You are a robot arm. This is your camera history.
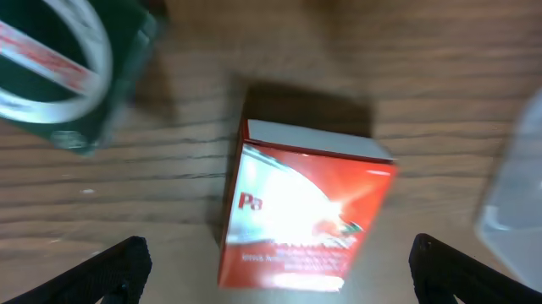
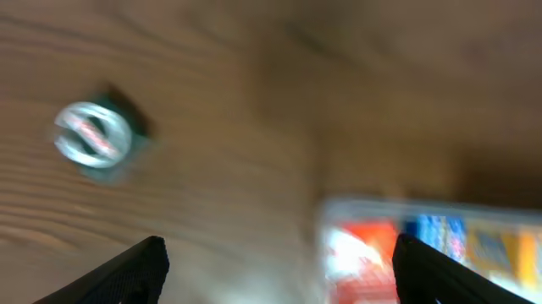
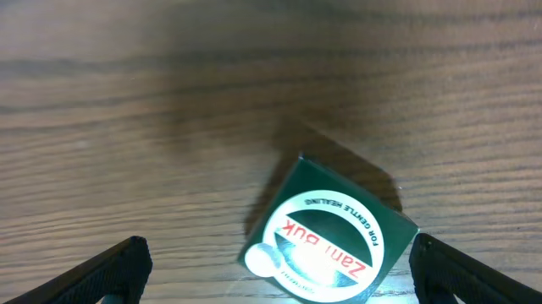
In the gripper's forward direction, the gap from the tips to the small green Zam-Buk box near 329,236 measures 1.1 inches.
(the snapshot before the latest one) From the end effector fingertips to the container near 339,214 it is 8.1 inches.
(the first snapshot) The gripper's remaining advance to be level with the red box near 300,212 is 1.3 inches.
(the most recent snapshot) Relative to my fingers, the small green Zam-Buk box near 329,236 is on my right.
